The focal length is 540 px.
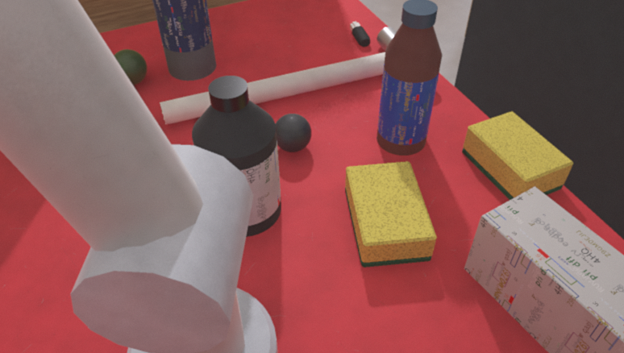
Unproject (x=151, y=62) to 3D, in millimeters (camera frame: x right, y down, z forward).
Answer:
(-206, -146, 690)

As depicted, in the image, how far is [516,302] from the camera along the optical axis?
0.418 metres

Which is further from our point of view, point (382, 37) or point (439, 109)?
point (382, 37)

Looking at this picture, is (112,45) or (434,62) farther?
(112,45)

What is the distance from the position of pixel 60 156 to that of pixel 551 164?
16.87 inches

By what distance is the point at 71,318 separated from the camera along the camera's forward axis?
430 millimetres

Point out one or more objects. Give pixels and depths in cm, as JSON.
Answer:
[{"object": "ball", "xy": [132, 64], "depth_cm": 62.5}, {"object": "bottle", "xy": [409, 80], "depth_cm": 49.8}, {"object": "sponge", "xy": [388, 214], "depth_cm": 46.3}]

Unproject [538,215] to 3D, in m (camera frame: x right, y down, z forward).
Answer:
(0.170, 0.029, 0.413)

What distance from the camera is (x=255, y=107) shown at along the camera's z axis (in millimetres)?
432

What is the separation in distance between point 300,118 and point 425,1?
6.36 inches

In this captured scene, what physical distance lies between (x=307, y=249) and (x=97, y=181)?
0.274 meters

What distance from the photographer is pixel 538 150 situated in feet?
1.686

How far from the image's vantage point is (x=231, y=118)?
41.6cm

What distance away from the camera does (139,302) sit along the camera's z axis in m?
0.261

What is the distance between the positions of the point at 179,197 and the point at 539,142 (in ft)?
1.270

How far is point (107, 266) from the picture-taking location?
247 millimetres

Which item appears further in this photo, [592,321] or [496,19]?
[496,19]

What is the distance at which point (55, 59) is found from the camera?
0.196m
